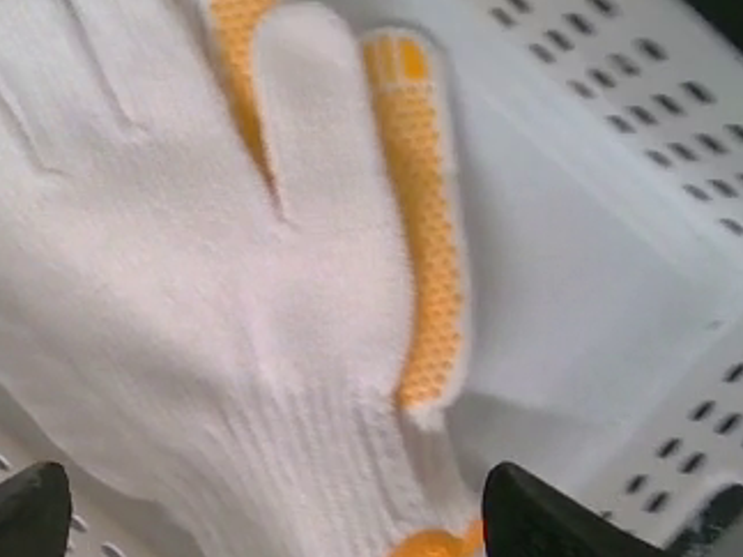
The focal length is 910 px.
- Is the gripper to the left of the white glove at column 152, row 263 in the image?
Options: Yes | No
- No
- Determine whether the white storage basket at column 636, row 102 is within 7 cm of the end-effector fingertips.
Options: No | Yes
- No
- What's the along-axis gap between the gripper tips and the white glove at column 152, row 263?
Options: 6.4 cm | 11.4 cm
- 11.4 cm
